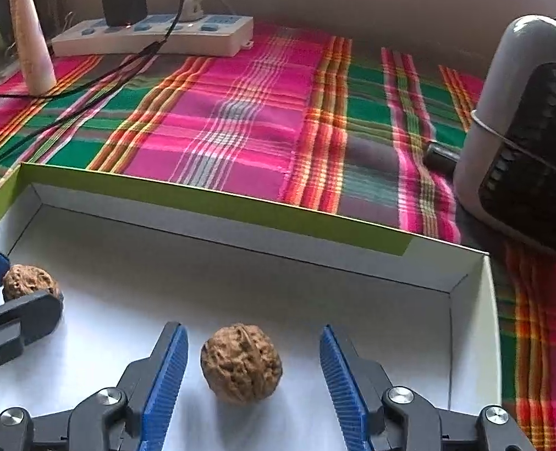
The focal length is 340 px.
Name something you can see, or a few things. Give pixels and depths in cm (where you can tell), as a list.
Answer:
- grey heater (555,137)
- shallow green-rimmed box (199,199): 14.4 cm

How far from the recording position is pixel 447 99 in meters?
0.300

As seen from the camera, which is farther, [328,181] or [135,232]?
[328,181]

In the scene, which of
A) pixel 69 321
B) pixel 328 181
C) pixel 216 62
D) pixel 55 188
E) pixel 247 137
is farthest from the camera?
pixel 216 62

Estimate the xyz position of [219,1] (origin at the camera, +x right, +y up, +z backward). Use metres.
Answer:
(-0.067, 0.287, -0.359)

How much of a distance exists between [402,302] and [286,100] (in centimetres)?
18.1

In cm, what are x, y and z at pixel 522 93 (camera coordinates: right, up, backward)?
(12.0, 6.6, -12.4)

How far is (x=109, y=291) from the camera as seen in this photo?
141mm

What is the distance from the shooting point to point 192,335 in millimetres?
133

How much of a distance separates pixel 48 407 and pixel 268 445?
0.094 meters

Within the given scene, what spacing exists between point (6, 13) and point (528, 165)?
616 mm

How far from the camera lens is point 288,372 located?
12.7 cm

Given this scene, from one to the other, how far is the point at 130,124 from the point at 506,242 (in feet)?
0.890

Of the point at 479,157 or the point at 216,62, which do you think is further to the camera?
the point at 216,62

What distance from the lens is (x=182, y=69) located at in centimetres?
28.7

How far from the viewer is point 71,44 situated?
12.58 inches

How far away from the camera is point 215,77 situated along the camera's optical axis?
0.277 meters

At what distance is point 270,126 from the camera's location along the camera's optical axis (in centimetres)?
23.1
